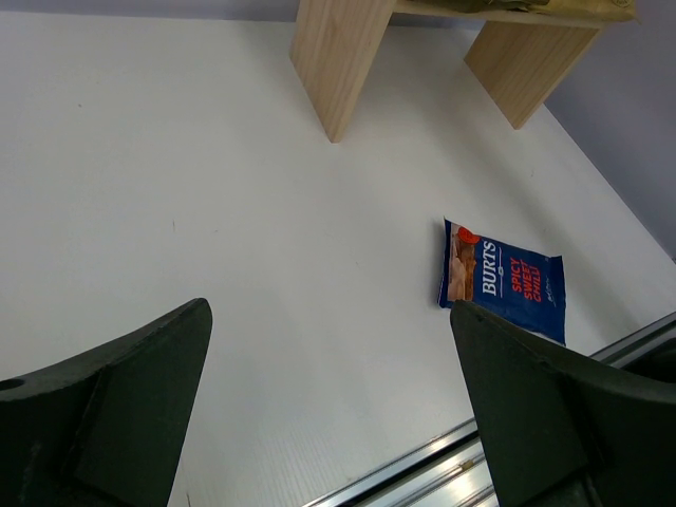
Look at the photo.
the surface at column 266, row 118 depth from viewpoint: 59.1 cm
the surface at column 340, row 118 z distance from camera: 57.2 cm
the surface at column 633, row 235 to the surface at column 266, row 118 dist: 65.0 cm
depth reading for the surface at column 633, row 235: 71.2 cm
